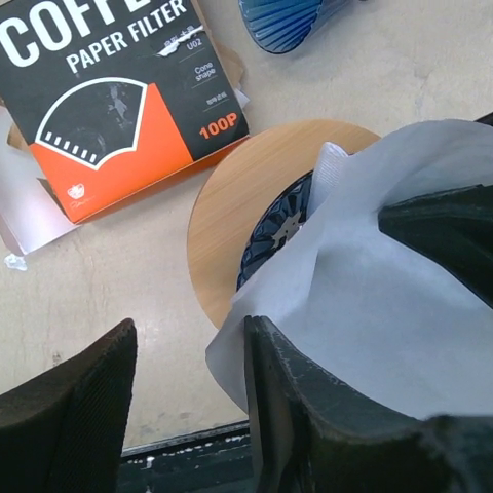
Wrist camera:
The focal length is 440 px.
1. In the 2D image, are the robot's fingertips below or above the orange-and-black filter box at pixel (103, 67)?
below
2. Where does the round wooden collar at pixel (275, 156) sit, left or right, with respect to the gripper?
right
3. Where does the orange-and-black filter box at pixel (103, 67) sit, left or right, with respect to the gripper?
left
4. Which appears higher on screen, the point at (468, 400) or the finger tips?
the finger tips
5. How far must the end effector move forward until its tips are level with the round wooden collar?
0.086 metres
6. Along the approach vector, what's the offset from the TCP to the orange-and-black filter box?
0.183 metres
